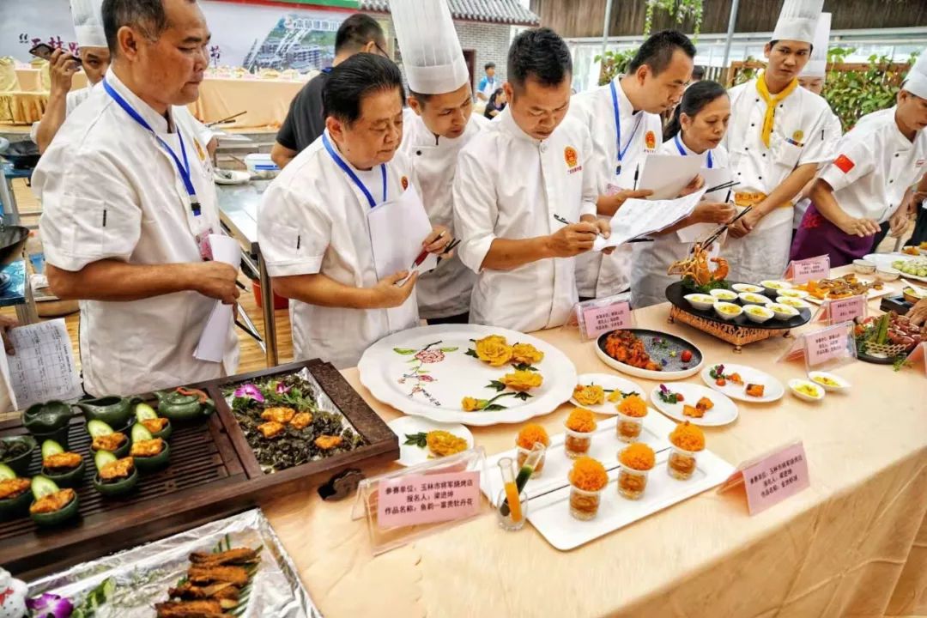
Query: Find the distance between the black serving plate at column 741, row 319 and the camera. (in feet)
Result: 5.9 ft
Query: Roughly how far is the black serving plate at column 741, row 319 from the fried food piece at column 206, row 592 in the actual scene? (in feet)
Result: 4.8 ft
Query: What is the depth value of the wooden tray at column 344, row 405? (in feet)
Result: 4.3 ft
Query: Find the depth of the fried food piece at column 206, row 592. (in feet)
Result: 3.1 ft
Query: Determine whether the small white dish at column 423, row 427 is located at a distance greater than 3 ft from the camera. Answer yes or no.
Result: Yes
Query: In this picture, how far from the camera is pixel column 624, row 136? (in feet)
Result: 7.4 ft
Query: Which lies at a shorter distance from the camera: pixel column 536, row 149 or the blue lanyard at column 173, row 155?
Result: The blue lanyard at column 173, row 155
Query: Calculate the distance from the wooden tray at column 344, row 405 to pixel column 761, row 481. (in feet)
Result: 2.6 ft
